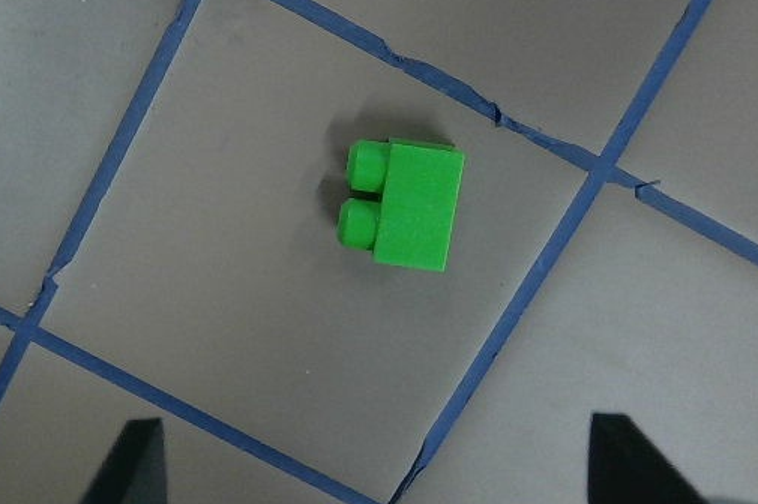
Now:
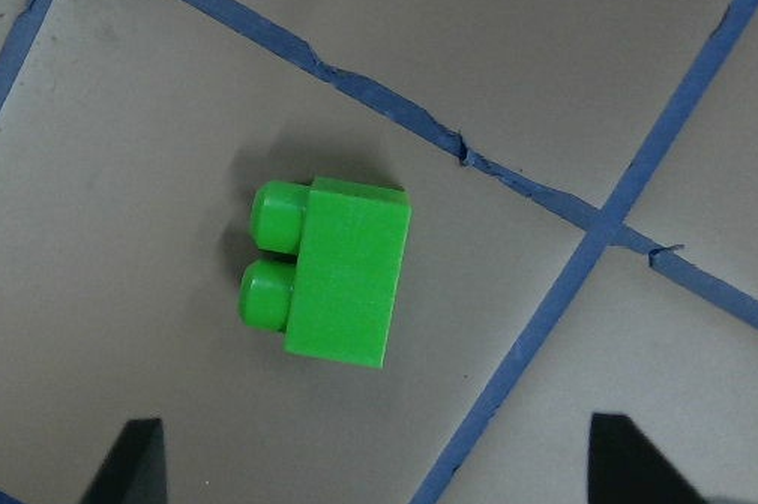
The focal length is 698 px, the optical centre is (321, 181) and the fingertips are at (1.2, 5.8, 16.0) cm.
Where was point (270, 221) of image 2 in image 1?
[362, 168]
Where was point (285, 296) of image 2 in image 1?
[374, 222]
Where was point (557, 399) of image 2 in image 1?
[570, 299]
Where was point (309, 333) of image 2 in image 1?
[392, 249]
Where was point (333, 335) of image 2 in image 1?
[409, 249]
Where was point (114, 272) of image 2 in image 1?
[240, 212]
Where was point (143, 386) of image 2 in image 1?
[262, 297]
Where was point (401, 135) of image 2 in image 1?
[452, 105]
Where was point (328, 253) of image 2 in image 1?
[405, 191]
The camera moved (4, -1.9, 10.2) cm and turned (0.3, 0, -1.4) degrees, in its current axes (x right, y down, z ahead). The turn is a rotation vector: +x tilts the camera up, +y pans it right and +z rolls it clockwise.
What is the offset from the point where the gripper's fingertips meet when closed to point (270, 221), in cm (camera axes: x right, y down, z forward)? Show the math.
Match in image 1: (362, 168)
Lens distortion: small
Without the rotation = (362, 168) rotated by (-0.3, 0, 1.4) degrees = (362, 173)
Shift in x = 362 − 270 = 92 px
Pixels from centre = 362 − 321 = 41 px
Depth = (focal length × move right − pixels from centre × move ahead) / shift = (698 × 4 − 41 × 10.2) / 92 = (2792 − 418.2) / 92 = 2373.8 / 92 = 25.8 cm
Right of the camera = (x − centre x) × depth / focal length = (270 − 321) × 25.8 / 698 = -1.9 cm
Down from the camera = (y − centre y) × depth / focal length = (221 − 181) × 25.8 / 698 = 1.5 cm
From the fingertips = (right, down, depth) − fingertips = (-1.9, 1.5, 25.8) − (1.2, 5.8, 16.0) = (-3.1, -4.3, 9.8) cm
If I closed now, would that point be between the fingertips? no
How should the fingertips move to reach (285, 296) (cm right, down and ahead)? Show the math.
Match in image 1: (374, 222)
Lens distortion: small
Without the rotation = (374, 222) rotated by (-0.3, 0, 1.4) degrees = (373, 227)
Shift in x = 373 − 285 = 88 px
Pixels from centre = 373 − 321 = 52 px
Depth = (focal length × move right − pixels from centre × move ahead) / shift = (698 × 4 − 52 × 10.2) / 88 = (2792 − 530.4) / 88 = 2261.6 / 88 = 25.7 cm
Right of the camera = (x − centre x) × depth / focal length = (285 − 321) × 25.7 / 698 = -1.3 cm
Down from the camera = (y − centre y) × depth / focal length = (296 − 181) × 25.7 / 698 = 4.2 cm
From the fingertips = (right, down, depth) − fingertips = (-1.3, 4.2, 25.7) − (1.2, 5.8, 16.0) = (-2.5, -1.6, 9.7) cm
If I closed now, would that point be between the fingertips? no
